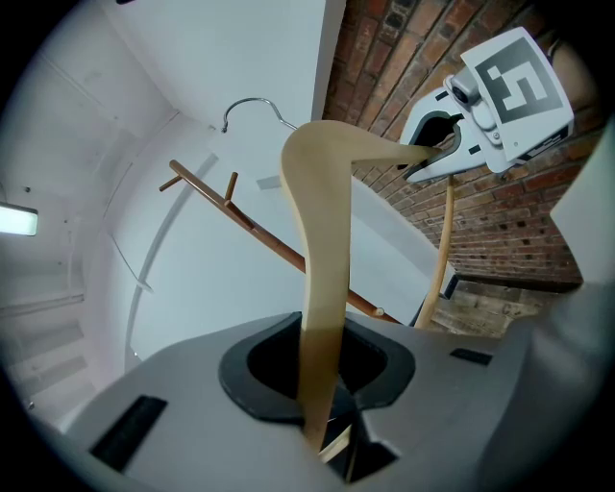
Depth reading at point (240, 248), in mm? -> That's 896 millimeters.
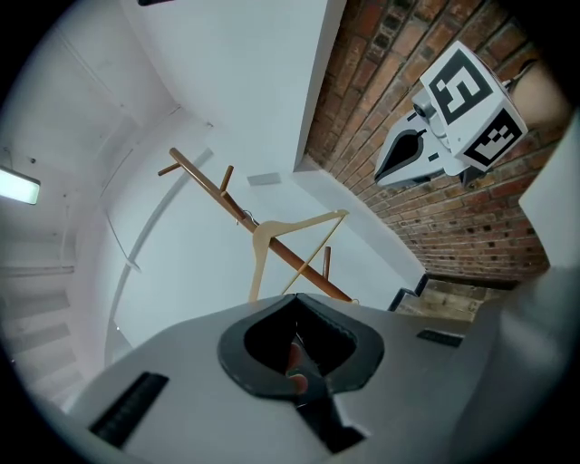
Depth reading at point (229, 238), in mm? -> That's 906 millimeters.
